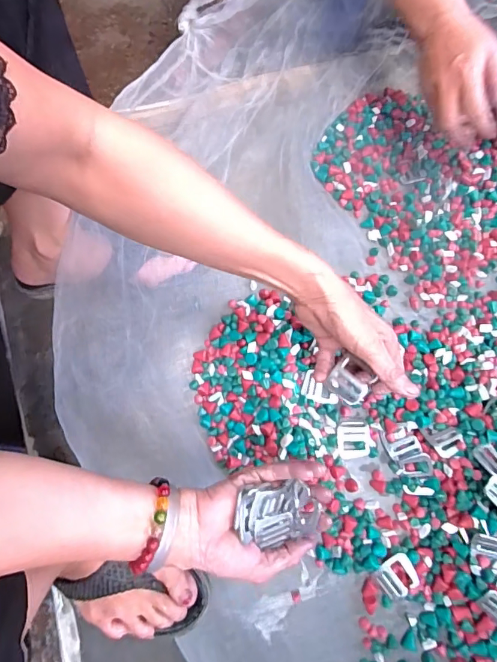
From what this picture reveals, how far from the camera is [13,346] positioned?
21.37 inches

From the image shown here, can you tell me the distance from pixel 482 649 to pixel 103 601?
1.263ft

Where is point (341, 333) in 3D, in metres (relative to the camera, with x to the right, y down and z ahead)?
(0.076, 0.001, 0.369)

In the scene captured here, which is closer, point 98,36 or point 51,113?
point 51,113

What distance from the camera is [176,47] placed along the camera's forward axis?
0.522 m

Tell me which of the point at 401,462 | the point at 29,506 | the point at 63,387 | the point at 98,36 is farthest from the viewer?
the point at 98,36

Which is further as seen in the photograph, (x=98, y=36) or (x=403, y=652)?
(x=98, y=36)

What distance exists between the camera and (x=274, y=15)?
0.559 m

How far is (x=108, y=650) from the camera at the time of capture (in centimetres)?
49.2

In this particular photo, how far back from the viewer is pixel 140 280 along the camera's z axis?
52.1 cm

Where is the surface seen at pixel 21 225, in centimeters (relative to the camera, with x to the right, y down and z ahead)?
(-22.8, -10.7, 43.2)

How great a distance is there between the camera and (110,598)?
1.529 feet

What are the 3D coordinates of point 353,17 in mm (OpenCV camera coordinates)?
(151, -453, 601)

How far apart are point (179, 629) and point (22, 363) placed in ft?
1.114

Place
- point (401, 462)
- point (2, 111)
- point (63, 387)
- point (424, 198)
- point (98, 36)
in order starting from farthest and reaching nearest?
1. point (98, 36)
2. point (424, 198)
3. point (401, 462)
4. point (63, 387)
5. point (2, 111)

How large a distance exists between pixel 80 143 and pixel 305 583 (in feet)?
1.595

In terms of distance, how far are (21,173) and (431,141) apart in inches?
21.51

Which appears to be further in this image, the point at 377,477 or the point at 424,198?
the point at 424,198

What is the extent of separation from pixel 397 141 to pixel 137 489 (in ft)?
1.801

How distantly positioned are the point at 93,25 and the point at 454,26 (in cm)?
67.4

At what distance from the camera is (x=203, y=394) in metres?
0.534

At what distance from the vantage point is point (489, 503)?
0.495 m

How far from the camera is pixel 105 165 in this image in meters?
0.277
